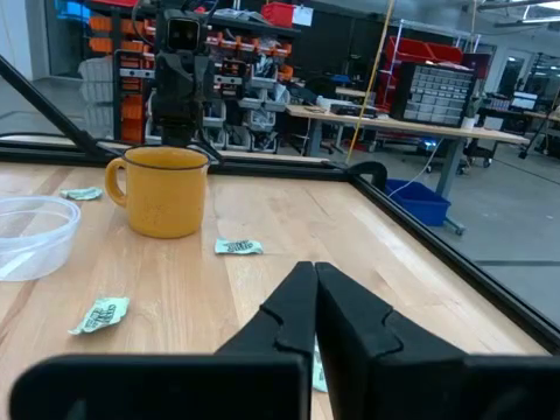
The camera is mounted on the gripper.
**Question:** Please compute the straight-line distance between the spot at (482, 236) and the spot at (382, 335). Answer in m. Number only.
**Answer:** 3.25

**Question:** Please compute the straight-line distance between the spot at (421, 204) and the spot at (426, 215). Answer in m. Number only.
**Answer:** 0.10

**Question:** Please compute the straight-line distance between the spot at (243, 92) and the spot at (404, 159). Answer in m. Number only.
**Answer:** 2.87

